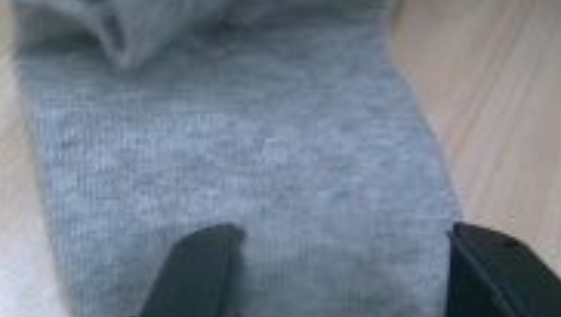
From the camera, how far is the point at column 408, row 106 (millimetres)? 125
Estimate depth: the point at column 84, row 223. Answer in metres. 0.096
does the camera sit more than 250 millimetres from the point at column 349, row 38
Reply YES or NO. NO
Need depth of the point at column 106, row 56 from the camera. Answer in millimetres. 116
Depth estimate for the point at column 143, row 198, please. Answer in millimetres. 99
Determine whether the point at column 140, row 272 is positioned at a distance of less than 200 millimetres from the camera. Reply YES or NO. YES
